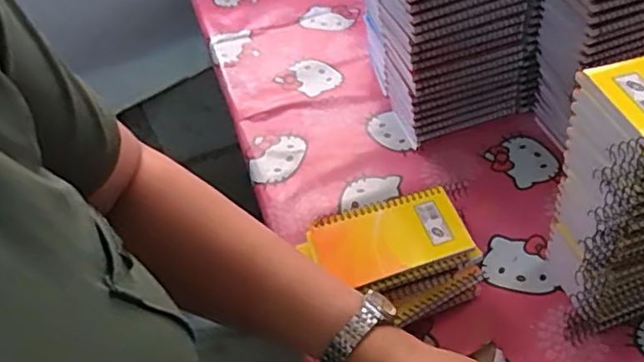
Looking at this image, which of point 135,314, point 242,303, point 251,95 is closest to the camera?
point 135,314

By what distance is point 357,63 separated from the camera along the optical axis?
2.691 ft

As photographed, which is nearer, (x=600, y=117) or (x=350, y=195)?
(x=600, y=117)

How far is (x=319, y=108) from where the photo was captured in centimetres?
75.9

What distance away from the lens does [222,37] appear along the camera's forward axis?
89.2 cm

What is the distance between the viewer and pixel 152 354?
28.2 centimetres

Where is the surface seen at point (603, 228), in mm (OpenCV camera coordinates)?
(190, 32, 367)

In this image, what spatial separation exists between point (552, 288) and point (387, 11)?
0.326 m

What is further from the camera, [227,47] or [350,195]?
[227,47]

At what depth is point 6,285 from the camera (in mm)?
241

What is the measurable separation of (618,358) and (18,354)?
0.435 meters

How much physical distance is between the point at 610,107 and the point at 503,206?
0.788 ft

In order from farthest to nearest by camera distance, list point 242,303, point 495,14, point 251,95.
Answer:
point 251,95 → point 495,14 → point 242,303

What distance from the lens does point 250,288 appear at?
0.423 m

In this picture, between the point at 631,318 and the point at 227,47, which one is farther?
the point at 227,47

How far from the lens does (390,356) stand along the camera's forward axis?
38.7cm

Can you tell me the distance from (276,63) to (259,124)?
139 mm

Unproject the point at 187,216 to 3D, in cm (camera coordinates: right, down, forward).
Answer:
(-8.7, 2.5, 43.8)

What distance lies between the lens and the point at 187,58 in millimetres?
1174

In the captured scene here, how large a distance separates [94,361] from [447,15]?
17.36 inches

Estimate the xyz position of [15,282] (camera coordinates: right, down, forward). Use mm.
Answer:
(-107, 37, 244)

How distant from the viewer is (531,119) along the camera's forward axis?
69.0 centimetres

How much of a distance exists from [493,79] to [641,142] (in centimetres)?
32.3
